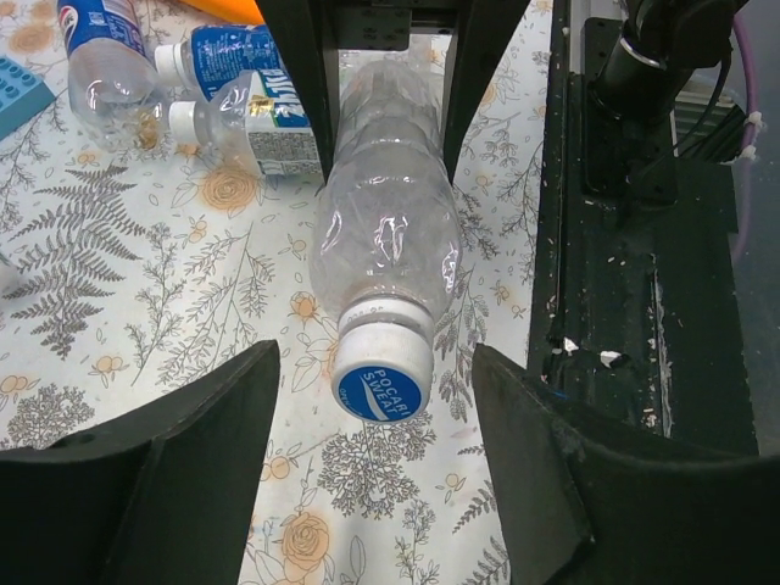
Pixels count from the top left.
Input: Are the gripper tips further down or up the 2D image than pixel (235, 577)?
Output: Up
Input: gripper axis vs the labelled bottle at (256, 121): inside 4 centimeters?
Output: No
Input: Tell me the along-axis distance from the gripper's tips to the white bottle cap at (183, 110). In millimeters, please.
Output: 233 millimeters
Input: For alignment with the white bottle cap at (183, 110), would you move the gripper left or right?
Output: Left
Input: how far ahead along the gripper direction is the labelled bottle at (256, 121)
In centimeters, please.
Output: 20.8 centimeters
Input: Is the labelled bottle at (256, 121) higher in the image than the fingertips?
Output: Yes
